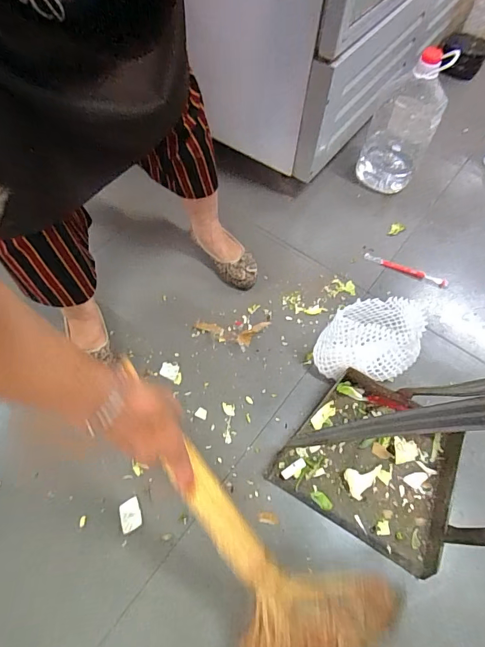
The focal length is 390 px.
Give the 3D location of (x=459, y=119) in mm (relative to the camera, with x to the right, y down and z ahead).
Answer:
(763, -720, 1373)

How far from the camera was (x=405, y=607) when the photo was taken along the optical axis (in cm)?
62.0

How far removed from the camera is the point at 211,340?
869 millimetres

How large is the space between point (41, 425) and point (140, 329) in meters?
0.273

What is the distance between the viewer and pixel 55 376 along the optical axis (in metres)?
0.298

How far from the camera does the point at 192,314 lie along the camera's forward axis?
90.4cm

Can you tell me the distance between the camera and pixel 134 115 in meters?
0.515

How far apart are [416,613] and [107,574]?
50.5 centimetres

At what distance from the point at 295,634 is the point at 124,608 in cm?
27.8

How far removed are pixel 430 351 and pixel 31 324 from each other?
33.23 inches

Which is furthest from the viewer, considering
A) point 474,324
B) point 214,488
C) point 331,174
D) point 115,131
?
point 331,174

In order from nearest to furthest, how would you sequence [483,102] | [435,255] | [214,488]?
[214,488] → [435,255] → [483,102]

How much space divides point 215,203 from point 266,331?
31.6 centimetres

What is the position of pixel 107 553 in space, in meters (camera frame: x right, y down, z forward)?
(-0.230, 0.393, 0.666)

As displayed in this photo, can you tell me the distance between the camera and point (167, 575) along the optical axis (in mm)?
654

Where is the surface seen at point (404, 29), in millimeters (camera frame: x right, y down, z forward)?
(422, -765, 1014)

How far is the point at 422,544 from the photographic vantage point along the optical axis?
677 mm

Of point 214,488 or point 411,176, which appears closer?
point 214,488

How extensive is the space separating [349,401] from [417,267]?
1.374 feet

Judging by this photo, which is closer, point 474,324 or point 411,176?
point 474,324

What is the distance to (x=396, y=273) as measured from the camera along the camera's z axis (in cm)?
96.8

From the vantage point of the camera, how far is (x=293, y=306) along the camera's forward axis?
918 mm

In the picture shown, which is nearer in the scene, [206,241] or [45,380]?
[45,380]
